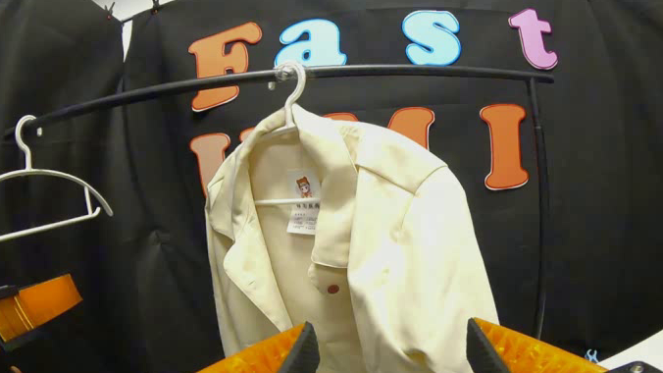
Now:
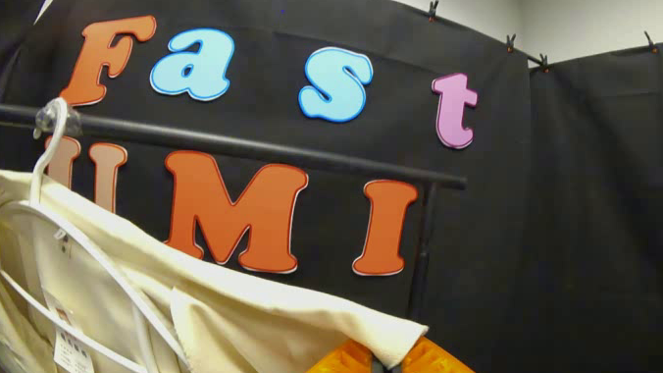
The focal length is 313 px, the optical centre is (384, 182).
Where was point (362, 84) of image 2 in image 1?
[453, 33]
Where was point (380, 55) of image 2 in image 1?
[458, 8]
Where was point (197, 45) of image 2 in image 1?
[306, 34]
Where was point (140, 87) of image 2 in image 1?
[270, 76]
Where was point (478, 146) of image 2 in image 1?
[564, 65]
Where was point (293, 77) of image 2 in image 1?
[396, 39]
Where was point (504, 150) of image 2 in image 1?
[587, 65]
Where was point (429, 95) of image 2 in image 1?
[509, 31]
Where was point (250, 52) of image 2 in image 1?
[353, 29]
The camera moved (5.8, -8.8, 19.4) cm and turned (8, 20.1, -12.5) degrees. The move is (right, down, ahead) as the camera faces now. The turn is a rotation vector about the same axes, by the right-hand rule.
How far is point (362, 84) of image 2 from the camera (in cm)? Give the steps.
In image 1: (453, 33)
Lens distortion: too large to triangulate
Estimated depth ~ 84.9 cm
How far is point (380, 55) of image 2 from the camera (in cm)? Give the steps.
In image 1: (458, 8)
Lens distortion: too large to triangulate
Estimated depth ~ 88.1 cm
